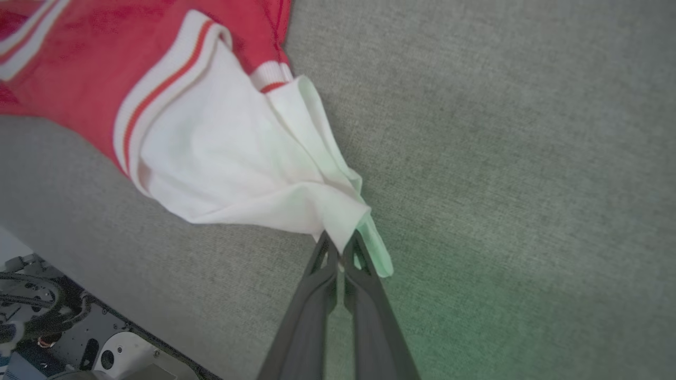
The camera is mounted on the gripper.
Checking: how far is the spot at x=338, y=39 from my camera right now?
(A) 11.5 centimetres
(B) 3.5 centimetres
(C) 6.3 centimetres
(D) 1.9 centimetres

A

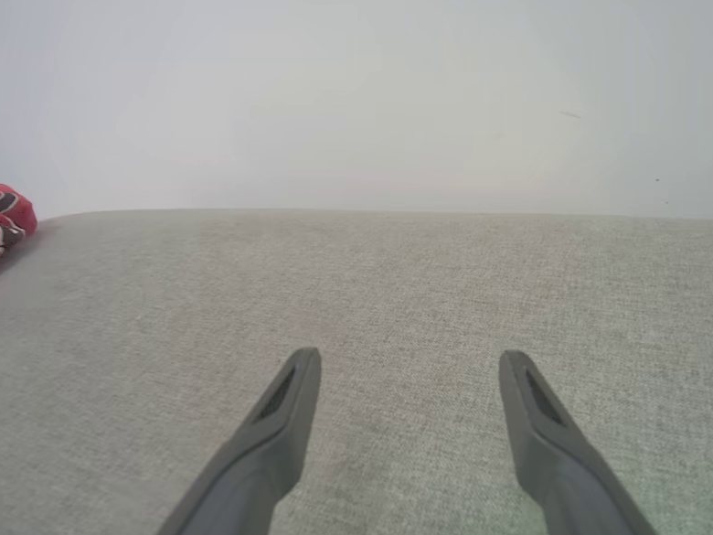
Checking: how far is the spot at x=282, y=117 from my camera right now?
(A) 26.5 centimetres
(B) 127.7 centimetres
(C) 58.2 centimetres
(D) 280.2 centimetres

C

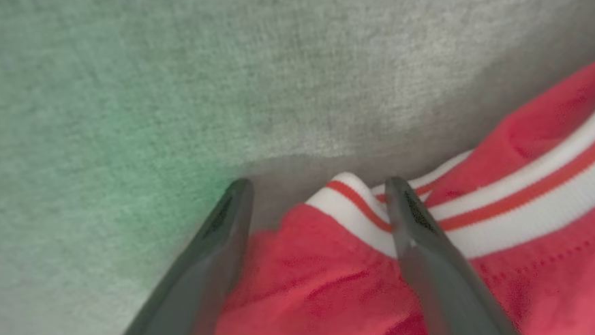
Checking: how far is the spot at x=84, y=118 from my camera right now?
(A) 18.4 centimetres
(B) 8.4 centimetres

B

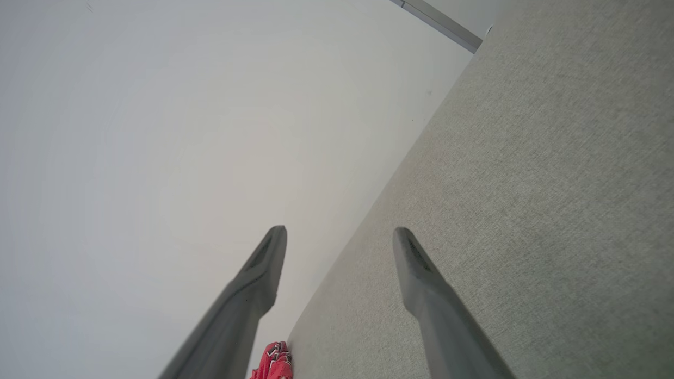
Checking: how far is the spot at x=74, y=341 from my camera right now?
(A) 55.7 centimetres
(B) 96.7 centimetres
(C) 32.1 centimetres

B

